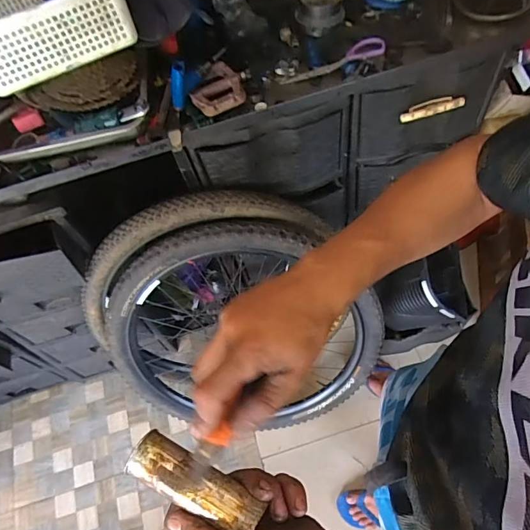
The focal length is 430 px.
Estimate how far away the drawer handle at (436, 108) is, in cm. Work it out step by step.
Opposite edges: (399, 118), (465, 98)
Actual size: about 14.9 cm
Apparent size = sqrt((465 - 399)^2 + (118 - 98)^2) = 69 px
Depth = focal length * actual size / apparent size = 430 * 14.9 / 69 = 92.9 cm
